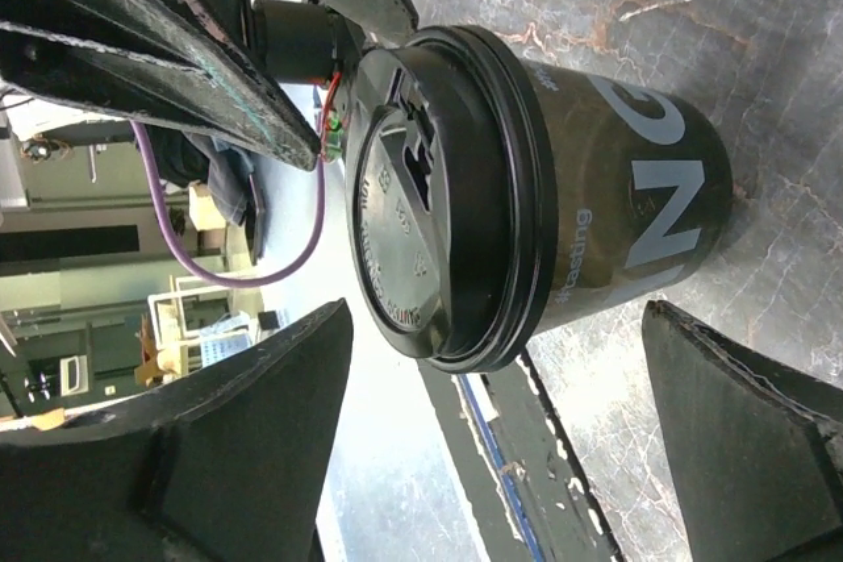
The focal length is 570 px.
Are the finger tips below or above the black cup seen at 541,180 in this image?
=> The finger tips appear below the black cup seen at 541,180 in the image.
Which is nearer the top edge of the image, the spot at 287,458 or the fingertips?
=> The fingertips are closer to the top edge than the spot at 287,458.
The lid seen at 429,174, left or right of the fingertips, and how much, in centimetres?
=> Maybe 1.4cm left.
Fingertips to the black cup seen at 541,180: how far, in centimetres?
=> 4.6cm in a straight line.
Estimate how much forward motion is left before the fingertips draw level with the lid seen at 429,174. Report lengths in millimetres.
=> 10mm ahead.
